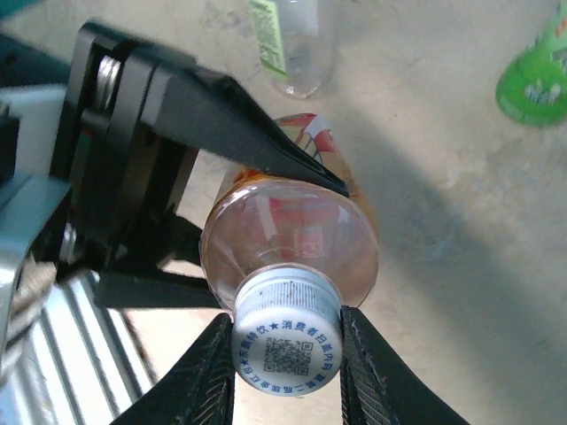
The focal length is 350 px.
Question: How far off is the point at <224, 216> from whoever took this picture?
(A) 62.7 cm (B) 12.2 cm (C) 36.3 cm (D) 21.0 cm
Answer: B

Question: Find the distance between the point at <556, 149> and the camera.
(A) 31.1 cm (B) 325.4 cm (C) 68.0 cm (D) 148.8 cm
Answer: A

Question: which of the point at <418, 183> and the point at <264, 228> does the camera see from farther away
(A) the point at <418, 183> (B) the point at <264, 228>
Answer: A

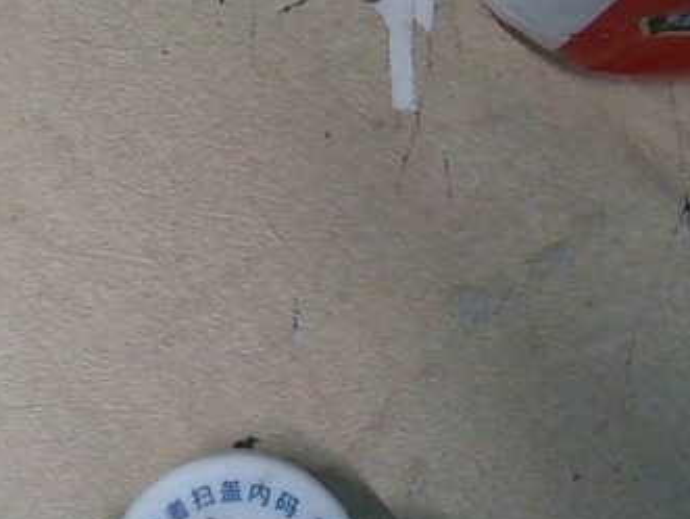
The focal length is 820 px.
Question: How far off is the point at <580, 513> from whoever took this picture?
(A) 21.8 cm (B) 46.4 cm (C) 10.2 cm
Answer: C

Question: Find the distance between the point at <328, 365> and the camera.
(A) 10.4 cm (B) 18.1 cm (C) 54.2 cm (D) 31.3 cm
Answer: A

